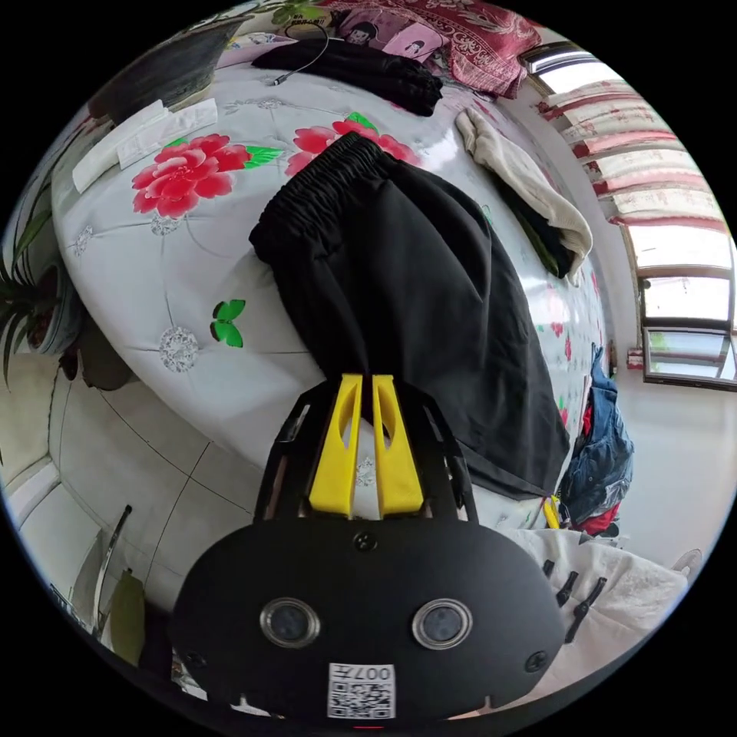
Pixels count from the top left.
Q: Camera-to-spot at pixel (418,514) range?
A. 0.03 m
B. 0.06 m
C. 0.11 m
A: B. 0.06 m
Q: Who's farther from the camera here, the spot at pixel (295,367) or the spot at pixel (543,295)?
A. the spot at pixel (295,367)
B. the spot at pixel (543,295)
A: B. the spot at pixel (543,295)
Q: Is the spot at pixel (408,471) nearer to the camera than the spot at pixel (284,299), or the other way round?
A. the spot at pixel (284,299)
B. the spot at pixel (408,471)
A: B. the spot at pixel (408,471)
Q: dist the spot at pixel (408,471) to the spot at pixel (297,381)?
A. 0.04 m
B. 0.07 m
C. 0.11 m
A: C. 0.11 m
Q: Find the real distance, not the image one, between the spot at pixel (418,514) and the spot at pixel (284,299).
A. 0.32 m
B. 0.15 m
A: B. 0.15 m
Q: Distance from camera to the spot at pixel (288,473): does it exceed 0.1 m?
A. No
B. Yes
A: A. No
